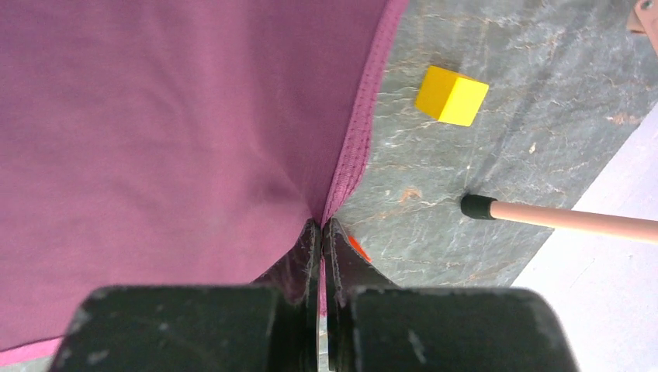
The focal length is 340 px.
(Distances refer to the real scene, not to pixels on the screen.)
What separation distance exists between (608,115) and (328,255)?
34.5cm

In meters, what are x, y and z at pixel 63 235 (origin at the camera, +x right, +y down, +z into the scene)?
(-0.124, 0.023, 0.156)

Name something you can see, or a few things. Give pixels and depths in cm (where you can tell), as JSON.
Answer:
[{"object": "small yellow cube", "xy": [451, 95], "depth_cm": 18.1}, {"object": "hem", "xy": [350, 161]}]

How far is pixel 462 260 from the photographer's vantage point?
337 mm

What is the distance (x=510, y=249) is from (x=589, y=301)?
12.3 cm

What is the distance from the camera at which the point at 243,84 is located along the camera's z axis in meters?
0.151

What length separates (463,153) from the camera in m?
0.249

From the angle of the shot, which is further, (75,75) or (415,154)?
(415,154)

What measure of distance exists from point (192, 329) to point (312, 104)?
13.8 cm

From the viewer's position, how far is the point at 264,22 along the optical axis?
0.463 feet

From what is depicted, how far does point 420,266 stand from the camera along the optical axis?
30.9 cm

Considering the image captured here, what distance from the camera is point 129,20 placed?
0.407 ft

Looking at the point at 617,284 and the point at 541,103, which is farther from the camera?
the point at 617,284

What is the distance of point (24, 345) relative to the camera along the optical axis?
177 millimetres

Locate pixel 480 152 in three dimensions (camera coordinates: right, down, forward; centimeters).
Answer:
(11.8, -2.7, 25.6)

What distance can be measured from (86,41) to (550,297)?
1.677ft

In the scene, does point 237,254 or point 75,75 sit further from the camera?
point 237,254

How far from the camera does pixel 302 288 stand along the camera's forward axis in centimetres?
7.4
